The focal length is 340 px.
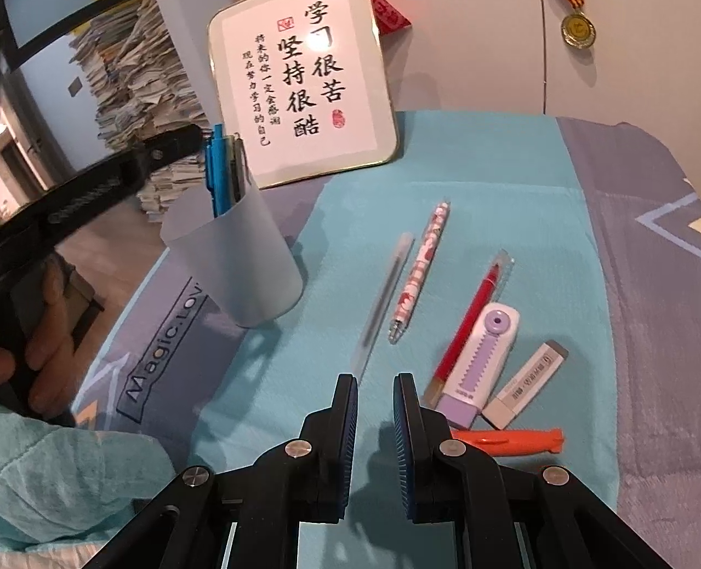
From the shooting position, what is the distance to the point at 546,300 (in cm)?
19.2

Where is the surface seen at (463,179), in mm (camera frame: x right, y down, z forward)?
(104, -99, 293)

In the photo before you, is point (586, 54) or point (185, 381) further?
point (586, 54)

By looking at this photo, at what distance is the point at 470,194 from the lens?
0.909 ft

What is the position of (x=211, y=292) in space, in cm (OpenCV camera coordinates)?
(-9.7, 0.5, 22.0)

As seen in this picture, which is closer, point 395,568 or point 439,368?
point 395,568

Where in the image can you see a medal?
(577, 29)

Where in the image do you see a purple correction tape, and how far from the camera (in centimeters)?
(480, 362), 16.7 centimeters

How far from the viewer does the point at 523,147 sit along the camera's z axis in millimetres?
309

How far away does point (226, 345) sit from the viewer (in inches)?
9.41

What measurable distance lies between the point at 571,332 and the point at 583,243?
8.3 cm

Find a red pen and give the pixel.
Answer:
[473,316]

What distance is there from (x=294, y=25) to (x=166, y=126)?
946 mm

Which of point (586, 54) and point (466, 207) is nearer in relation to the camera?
point (466, 207)

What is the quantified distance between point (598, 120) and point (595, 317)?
0.503 m

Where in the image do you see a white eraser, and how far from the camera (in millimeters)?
[525, 385], 155 millimeters

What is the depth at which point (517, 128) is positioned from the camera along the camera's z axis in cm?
33.7

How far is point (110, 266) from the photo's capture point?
4.949 ft

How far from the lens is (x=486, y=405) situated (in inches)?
6.37

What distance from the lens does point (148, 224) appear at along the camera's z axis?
1.629m

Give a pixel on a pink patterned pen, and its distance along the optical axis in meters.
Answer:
(421, 270), 0.228 meters

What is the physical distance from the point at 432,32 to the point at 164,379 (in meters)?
0.629

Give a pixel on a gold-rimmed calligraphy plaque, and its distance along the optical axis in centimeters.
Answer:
(305, 73), 30.7 centimeters
